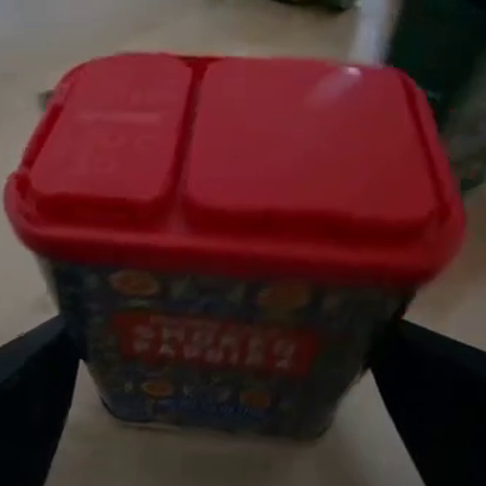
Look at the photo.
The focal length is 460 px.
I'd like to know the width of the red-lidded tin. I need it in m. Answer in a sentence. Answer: The real-world width of the red-lidded tin is close to 0.060 m.
